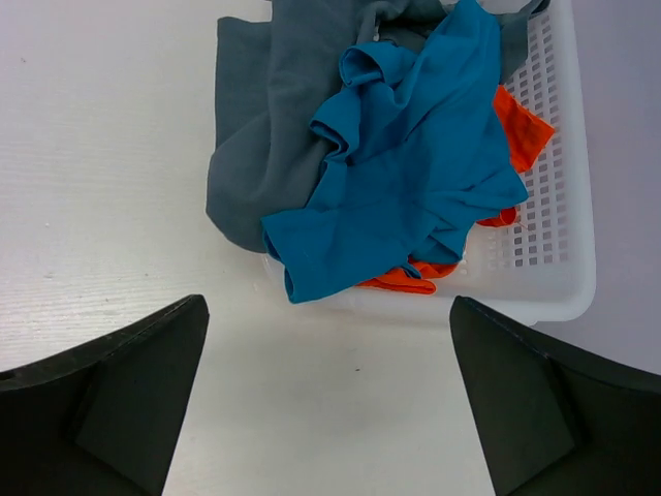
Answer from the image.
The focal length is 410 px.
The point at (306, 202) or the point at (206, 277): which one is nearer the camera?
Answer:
The point at (306, 202).
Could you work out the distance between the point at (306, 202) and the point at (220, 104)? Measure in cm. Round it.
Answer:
9 centimeters.
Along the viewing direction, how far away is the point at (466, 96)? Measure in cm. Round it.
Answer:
32 centimeters.
